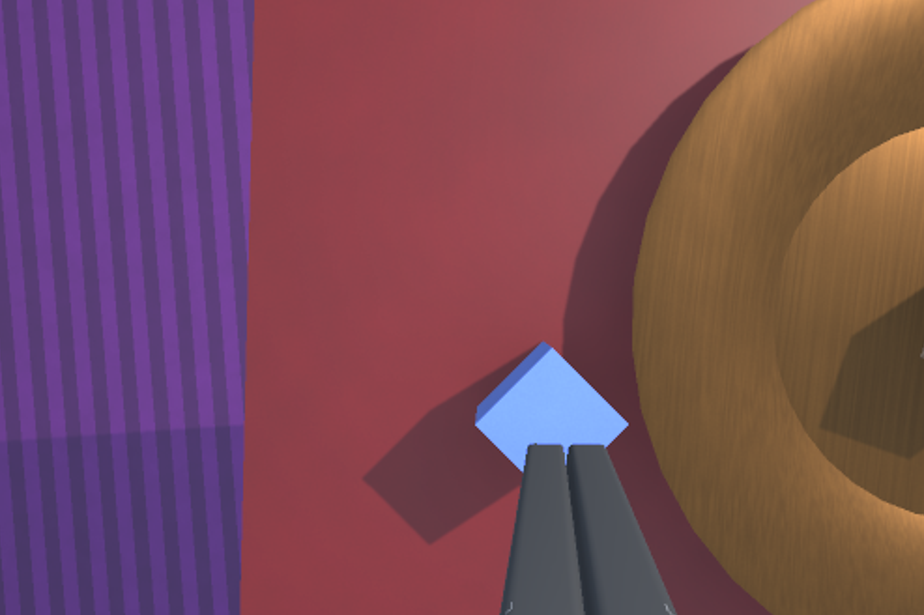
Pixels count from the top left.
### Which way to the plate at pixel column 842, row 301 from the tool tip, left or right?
right

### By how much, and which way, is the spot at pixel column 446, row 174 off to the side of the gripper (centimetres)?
3.0 cm left

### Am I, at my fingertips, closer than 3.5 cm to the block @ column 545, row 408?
no

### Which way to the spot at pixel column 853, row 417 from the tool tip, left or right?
right

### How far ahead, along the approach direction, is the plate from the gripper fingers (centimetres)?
about 8.0 cm

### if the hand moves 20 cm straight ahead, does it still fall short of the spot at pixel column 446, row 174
no

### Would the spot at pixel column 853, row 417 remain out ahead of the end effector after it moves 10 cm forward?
no

